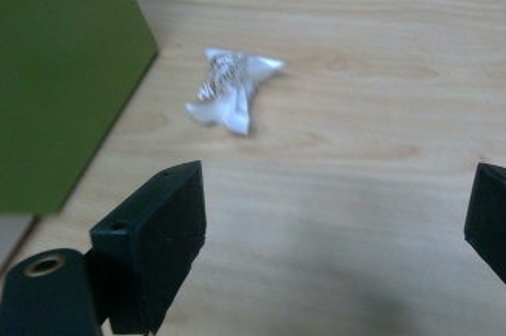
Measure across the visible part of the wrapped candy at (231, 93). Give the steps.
Actual size ≈ 3.9 cm
Edge pixels: (220, 124), (246, 54)
Size in the image = √((246 − 220)² + (124 − 54)²) = 75 px
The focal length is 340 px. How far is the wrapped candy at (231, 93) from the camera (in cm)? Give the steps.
Distance from the camera = focal length × actual size / size in the image = 340 × 3.9 / 75 = 17.7 cm
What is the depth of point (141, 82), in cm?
20.5
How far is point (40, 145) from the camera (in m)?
0.144
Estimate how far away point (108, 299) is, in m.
0.065
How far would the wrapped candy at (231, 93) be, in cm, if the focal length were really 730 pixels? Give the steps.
Distance from the camera = focal length × actual size / size in the image = 730 × 3.9 / 75 = 38.0 cm
